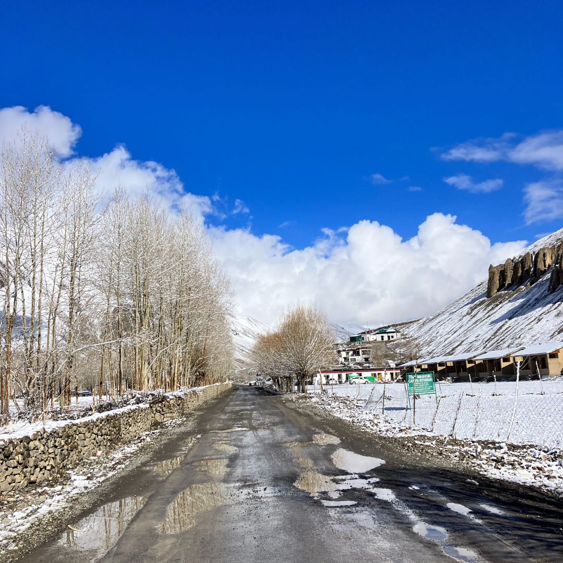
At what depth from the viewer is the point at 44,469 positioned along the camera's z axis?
30.9 ft

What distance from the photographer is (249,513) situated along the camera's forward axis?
663 centimetres

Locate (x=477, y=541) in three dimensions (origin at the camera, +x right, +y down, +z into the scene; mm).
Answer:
(2374, 3157, 5215)

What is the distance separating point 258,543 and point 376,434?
10.2 meters

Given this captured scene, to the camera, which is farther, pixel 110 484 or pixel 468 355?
pixel 468 355

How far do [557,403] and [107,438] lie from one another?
65.2 ft

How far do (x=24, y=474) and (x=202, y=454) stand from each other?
4.64m

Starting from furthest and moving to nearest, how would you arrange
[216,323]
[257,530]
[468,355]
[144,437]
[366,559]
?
[468,355] > [216,323] > [144,437] > [257,530] > [366,559]

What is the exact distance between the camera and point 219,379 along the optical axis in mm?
77812

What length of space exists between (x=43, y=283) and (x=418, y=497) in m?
11.4

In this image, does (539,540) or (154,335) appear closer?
(539,540)

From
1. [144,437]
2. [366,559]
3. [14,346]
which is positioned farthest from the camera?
[144,437]

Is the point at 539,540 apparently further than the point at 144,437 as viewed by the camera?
No

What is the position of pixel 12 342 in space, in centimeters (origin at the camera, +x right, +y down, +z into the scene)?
(-718, 164, 1149)

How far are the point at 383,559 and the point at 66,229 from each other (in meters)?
13.4

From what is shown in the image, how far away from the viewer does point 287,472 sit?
9.47 meters

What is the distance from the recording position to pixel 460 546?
507 cm

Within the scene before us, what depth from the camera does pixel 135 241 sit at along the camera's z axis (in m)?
23.0

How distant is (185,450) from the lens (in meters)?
13.1

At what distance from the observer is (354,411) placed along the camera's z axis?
77.6ft

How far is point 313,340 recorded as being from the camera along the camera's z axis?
49.1m

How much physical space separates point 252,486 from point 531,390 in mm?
31407

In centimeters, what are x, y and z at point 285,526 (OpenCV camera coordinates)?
(6, 340, 596)
